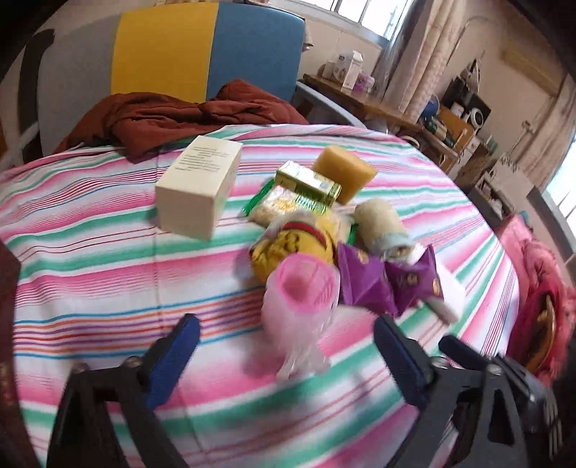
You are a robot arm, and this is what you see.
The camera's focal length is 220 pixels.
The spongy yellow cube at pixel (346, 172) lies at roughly 247 millimeters from the camera.
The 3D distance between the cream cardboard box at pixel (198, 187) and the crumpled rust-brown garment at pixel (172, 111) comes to 210 millimeters.
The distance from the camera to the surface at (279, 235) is 149 millimeters.
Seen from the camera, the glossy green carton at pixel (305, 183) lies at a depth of 230 millimeters.
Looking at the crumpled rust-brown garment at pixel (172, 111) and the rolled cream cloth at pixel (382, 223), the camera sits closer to the rolled cream cloth.
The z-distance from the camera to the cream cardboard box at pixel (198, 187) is 150 millimeters.
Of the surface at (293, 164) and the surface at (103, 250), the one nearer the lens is the surface at (103, 250).
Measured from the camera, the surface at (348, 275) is 172 millimeters away.
